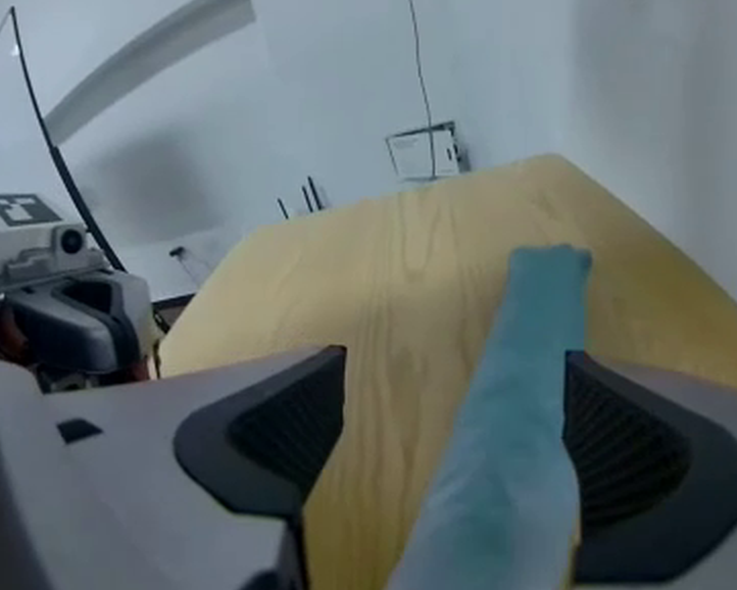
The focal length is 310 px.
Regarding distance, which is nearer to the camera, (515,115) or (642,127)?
(642,127)

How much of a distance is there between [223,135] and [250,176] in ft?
0.868

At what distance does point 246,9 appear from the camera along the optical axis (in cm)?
104.1

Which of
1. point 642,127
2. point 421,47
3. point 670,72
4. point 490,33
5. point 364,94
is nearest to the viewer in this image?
point 670,72

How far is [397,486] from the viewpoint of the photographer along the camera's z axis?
20.5 centimetres

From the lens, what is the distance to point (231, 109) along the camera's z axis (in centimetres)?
140.3

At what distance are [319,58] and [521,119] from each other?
957mm

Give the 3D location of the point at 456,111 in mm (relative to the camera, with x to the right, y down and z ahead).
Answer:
(345, -767, 1105)

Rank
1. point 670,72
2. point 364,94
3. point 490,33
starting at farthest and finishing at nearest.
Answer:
point 364,94 → point 490,33 → point 670,72

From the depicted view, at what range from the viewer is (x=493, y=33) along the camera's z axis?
19.90 inches

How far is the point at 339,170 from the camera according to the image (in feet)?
4.674

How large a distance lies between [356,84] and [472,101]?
0.514 meters

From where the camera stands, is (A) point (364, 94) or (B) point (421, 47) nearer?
(B) point (421, 47)

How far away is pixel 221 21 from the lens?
3.589 feet

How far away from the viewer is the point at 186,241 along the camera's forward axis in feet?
7.010

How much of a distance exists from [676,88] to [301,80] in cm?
137.4

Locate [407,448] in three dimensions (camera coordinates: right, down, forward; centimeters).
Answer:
(2.3, 11.0, 22.2)

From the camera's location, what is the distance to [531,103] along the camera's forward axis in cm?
46.1

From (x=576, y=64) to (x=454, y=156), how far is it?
1062 mm

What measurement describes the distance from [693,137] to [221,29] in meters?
1.787

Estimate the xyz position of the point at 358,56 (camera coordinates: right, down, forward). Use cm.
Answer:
(-9.3, -93.6, 101.9)

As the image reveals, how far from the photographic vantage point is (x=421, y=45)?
3.077 ft
